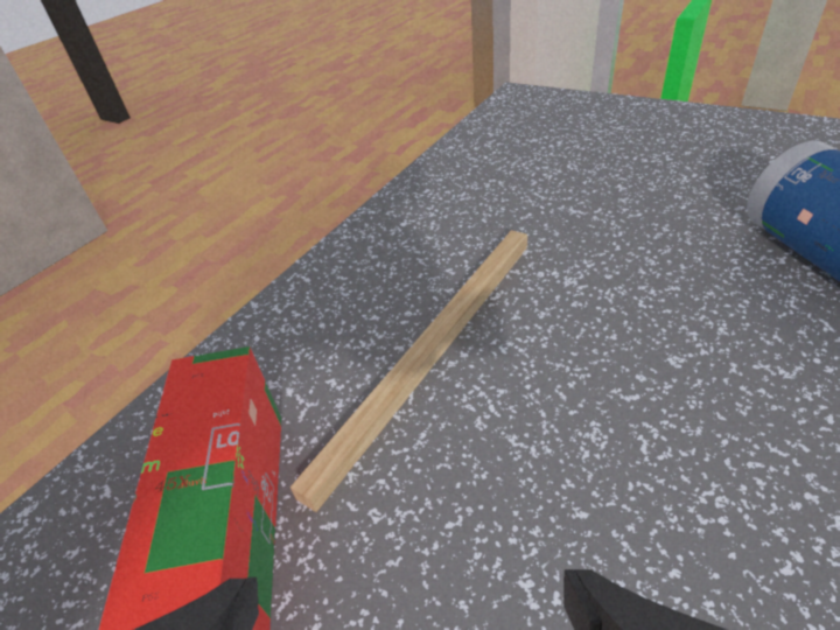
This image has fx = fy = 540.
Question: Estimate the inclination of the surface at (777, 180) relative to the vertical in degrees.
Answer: 31

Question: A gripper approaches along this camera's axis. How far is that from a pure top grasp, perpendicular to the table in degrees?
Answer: 48

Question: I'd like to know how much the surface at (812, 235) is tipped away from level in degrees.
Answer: 89

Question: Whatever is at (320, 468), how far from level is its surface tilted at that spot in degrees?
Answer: 0

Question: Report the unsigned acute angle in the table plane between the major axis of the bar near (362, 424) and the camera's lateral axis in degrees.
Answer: 57

